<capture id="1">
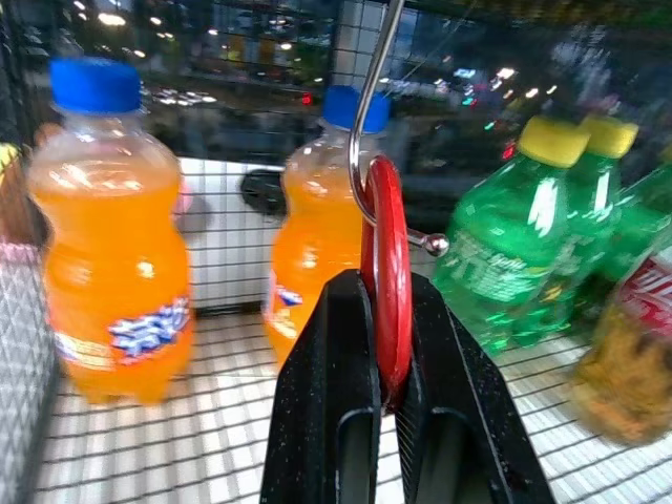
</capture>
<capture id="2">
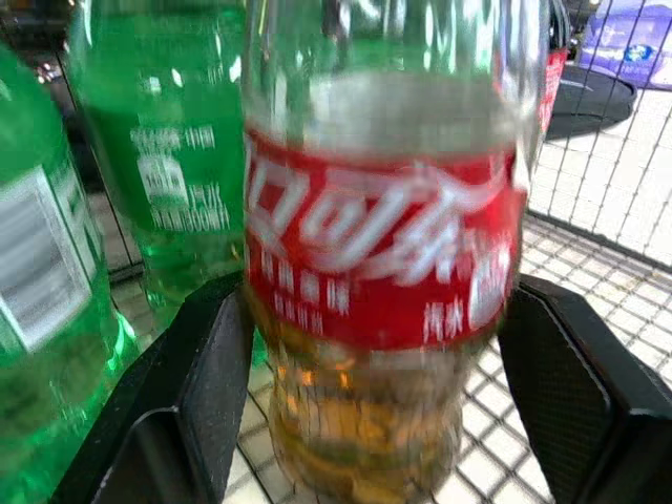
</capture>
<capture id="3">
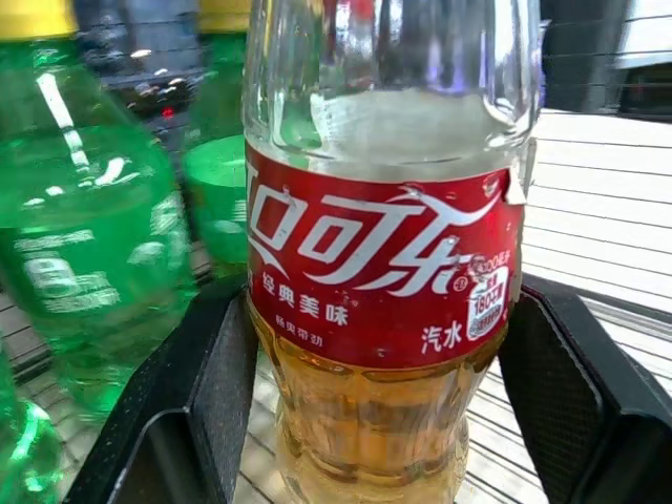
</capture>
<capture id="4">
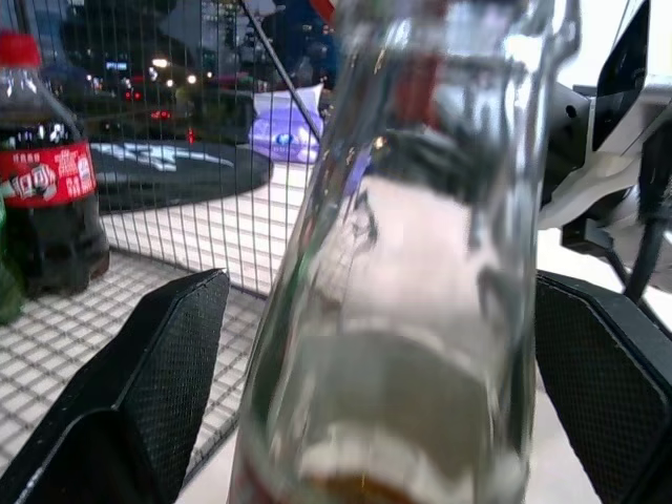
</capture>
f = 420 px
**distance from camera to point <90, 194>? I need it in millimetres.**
roughly 276 millimetres

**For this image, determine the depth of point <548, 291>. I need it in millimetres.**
roughly 86 millimetres

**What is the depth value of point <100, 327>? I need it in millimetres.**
roughly 264 millimetres

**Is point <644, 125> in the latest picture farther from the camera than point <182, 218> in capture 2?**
yes

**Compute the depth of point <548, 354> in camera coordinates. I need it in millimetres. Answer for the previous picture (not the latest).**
roughly 69 millimetres

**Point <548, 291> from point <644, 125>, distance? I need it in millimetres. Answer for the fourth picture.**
roughly 114 millimetres

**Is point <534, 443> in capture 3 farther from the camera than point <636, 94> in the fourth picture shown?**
no

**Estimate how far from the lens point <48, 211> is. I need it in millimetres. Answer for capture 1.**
roughly 169 millimetres

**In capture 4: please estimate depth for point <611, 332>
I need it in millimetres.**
roughly 67 millimetres

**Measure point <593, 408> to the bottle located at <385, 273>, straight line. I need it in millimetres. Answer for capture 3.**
roughly 35 millimetres

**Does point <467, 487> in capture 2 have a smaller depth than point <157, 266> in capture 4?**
yes

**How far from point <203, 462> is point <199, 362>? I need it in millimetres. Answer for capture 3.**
roughly 15 millimetres

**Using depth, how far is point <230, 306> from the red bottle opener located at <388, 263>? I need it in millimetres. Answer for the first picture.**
roughly 263 millimetres

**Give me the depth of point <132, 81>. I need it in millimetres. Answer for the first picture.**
roughly 169 millimetres

